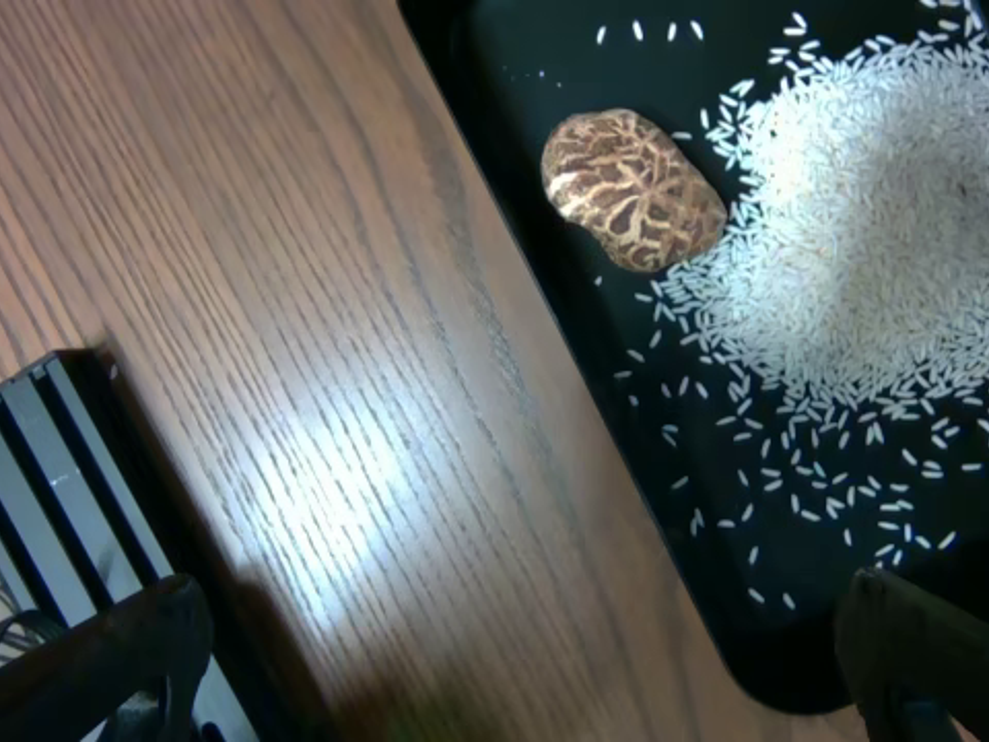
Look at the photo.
(1) Euclidean distance, fingertips → the shallow black rectangular tray at 522,69 in mm? Just the number.
Solution: 200
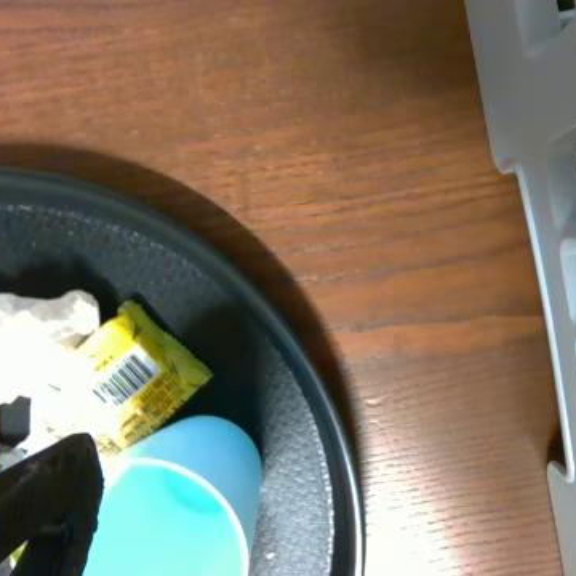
(2) Euclidean distance, fingertips → the blue cup in mm? Just the number.
Solution: 199
